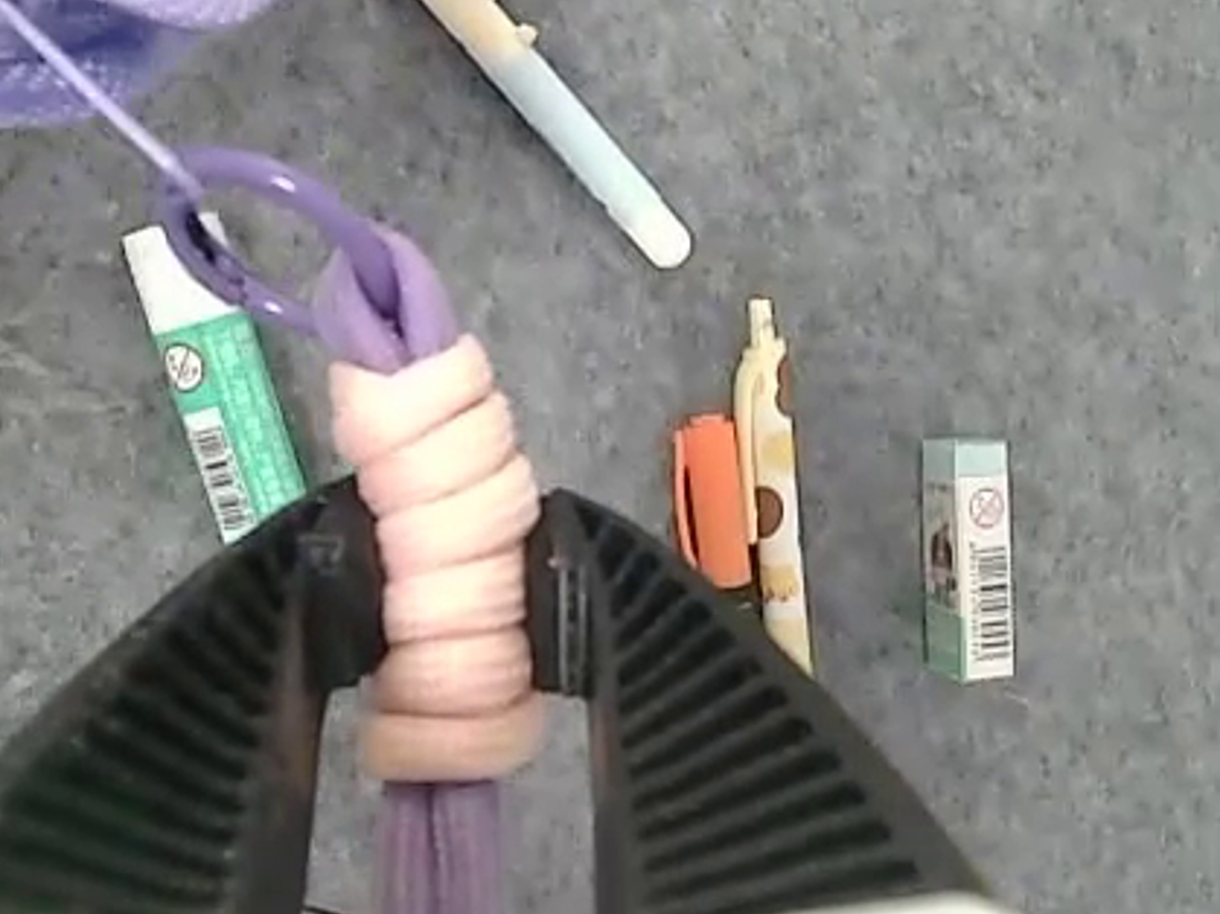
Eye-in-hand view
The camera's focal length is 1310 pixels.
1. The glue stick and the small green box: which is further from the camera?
The small green box.
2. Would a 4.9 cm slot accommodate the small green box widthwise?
Yes.
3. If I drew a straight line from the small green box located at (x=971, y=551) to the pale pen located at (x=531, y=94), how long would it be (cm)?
Approx. 16 cm.
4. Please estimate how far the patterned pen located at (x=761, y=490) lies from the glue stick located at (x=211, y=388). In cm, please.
Approx. 13 cm.
